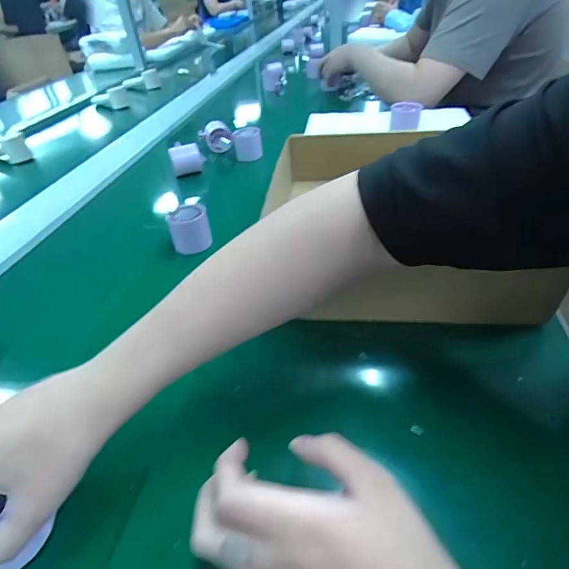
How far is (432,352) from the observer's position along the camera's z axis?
1.261 feet

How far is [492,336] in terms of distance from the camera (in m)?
0.382

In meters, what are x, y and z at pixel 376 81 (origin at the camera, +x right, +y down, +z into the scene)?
(0.259, -0.573, 1.084)

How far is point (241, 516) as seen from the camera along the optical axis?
0.202 metres

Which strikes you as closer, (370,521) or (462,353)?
(370,521)

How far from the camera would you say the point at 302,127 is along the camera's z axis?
4.577 ft

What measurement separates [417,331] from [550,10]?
3.356 ft

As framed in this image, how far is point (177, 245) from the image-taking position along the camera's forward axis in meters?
0.548

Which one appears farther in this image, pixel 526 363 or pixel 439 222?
pixel 526 363

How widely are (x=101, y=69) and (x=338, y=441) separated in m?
2.260

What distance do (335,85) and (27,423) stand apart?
1.245 m

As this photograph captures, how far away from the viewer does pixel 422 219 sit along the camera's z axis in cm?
24.6

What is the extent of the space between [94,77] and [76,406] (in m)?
2.284

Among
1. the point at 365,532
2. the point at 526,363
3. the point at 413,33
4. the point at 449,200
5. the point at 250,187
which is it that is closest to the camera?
the point at 365,532

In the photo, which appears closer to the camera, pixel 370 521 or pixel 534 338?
pixel 370 521

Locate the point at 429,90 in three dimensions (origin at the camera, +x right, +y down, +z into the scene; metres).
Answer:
(0.373, -0.500, 0.986)

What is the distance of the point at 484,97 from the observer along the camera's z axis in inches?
38.06

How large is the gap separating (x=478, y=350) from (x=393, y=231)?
197 millimetres

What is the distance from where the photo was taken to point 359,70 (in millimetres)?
1169

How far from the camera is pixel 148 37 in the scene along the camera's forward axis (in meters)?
2.176

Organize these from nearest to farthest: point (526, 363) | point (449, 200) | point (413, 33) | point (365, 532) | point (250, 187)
point (365, 532) < point (449, 200) < point (526, 363) < point (250, 187) < point (413, 33)

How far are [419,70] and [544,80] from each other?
1.226ft

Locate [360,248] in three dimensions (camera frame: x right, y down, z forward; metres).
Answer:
(0.054, -0.025, 0.273)
